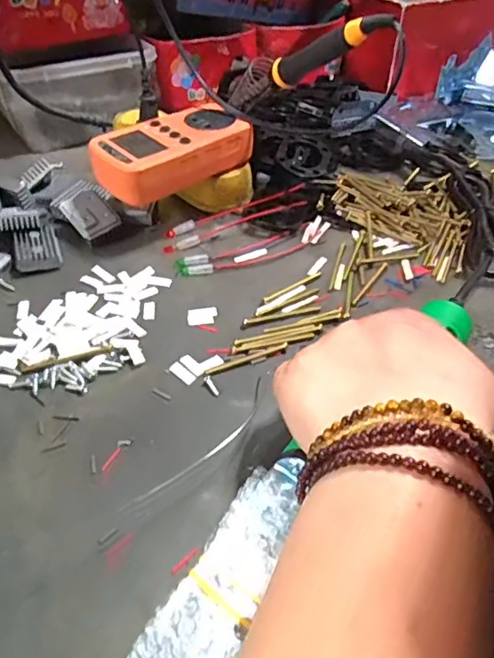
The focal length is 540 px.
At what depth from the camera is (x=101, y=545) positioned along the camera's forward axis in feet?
0.822

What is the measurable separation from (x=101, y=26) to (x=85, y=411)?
1.610 feet

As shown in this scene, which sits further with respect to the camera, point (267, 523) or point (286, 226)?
point (286, 226)

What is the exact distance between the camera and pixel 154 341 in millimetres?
353

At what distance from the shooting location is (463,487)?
0.539ft

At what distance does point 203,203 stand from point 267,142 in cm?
12.3

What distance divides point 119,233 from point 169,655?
33.7cm

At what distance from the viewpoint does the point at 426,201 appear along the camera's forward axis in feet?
1.562

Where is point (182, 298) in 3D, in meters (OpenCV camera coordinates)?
(-0.047, -0.022, 0.389)

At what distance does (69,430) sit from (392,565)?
8.07 inches

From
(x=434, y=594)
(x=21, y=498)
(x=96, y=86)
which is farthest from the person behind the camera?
(x=96, y=86)

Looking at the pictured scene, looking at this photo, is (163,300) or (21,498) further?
(163,300)

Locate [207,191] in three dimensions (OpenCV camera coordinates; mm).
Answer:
(-34, -117, 456)

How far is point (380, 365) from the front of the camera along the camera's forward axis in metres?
0.220

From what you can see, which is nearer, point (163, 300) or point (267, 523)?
point (267, 523)

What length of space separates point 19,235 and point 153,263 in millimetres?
109

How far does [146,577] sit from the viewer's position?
0.791 feet

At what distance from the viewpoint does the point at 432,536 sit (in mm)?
153

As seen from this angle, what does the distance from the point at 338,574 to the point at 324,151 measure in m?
0.453

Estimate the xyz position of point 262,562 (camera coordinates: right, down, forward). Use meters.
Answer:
(0.006, 0.093, 0.215)

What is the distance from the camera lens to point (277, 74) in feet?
1.530

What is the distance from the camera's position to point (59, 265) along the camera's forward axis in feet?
1.353

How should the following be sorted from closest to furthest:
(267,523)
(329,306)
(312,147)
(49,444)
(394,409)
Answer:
(394,409) → (267,523) → (49,444) → (329,306) → (312,147)
